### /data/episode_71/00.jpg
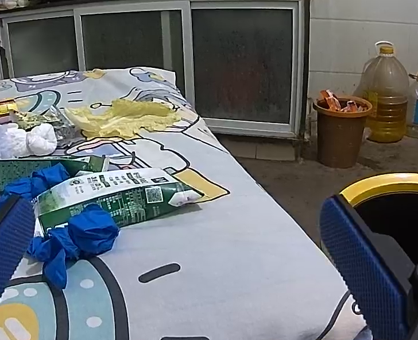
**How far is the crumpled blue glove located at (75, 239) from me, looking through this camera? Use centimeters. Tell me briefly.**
The crumpled blue glove located at (75, 239) sits about 24.3 cm away.

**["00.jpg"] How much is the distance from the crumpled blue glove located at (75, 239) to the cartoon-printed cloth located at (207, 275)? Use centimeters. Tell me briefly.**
That's roughly 9.9 cm.

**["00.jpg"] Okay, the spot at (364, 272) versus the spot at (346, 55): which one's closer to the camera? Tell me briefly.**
The nearer one is the spot at (364, 272).

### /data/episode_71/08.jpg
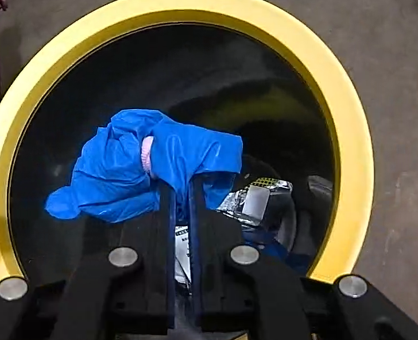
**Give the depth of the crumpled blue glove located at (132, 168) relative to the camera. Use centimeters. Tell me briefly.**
Maybe 13.0 cm.

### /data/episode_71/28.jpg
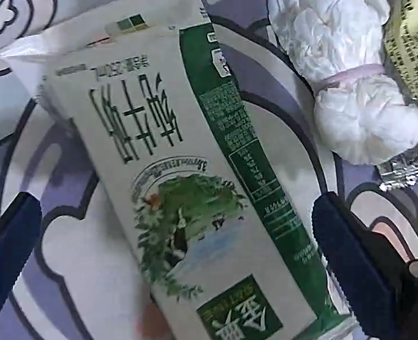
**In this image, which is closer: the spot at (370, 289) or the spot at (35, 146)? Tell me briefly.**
The closer one is the spot at (370, 289).

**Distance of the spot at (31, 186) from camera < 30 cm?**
Yes.

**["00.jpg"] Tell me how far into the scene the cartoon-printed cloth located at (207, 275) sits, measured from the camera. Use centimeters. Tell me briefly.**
The camera is 25.4 cm from the cartoon-printed cloth located at (207, 275).

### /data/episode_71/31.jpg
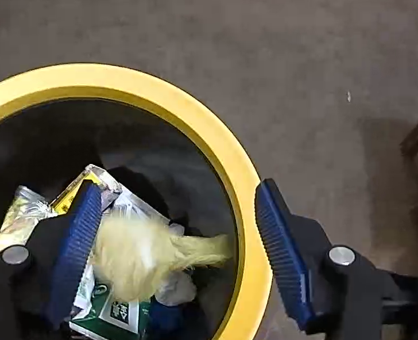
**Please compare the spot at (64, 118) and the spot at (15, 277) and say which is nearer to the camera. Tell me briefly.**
It's the spot at (15, 277).

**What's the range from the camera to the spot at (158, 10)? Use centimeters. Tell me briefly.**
Estimated at 96.3 cm.

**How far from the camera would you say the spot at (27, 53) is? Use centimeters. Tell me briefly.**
Approximately 85.2 cm.

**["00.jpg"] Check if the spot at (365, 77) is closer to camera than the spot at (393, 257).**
No.

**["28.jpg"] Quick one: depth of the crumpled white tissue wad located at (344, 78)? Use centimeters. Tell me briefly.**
12.8 cm.

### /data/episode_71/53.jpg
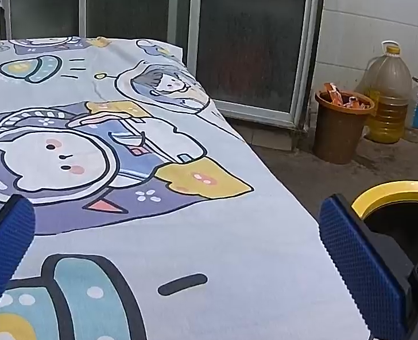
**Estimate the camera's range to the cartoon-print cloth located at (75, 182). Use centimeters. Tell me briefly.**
I'd estimate 31.0 cm.

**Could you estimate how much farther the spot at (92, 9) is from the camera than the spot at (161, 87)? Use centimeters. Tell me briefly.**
The spot at (92, 9) is 90.2 cm farther back.

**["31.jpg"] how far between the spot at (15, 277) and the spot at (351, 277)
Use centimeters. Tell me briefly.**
It's about 7.7 cm.

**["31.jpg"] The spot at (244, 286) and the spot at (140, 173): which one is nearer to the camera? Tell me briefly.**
The spot at (244, 286) is in front.

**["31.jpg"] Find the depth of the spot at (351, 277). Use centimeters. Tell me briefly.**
Looks like 7.5 cm.

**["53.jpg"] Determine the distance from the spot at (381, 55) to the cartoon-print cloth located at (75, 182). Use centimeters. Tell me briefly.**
Roughly 176.9 cm.

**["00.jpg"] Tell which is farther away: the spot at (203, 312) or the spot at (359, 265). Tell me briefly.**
Looks like the spot at (203, 312).

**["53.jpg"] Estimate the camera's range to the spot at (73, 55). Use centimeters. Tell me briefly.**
66.9 cm from the camera.

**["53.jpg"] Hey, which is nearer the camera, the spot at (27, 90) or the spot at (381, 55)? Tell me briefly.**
The spot at (27, 90) is closest.

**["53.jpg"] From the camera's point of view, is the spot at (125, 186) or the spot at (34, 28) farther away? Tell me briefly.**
The spot at (34, 28), I'd say.

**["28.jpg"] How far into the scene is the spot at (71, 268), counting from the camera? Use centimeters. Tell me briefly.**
It's roughly 13.9 cm from the lens.

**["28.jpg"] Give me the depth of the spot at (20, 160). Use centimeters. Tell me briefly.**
Roughly 13.8 cm.

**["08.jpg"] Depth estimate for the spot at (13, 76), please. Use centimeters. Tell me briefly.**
The camera is 93.2 cm from the spot at (13, 76).

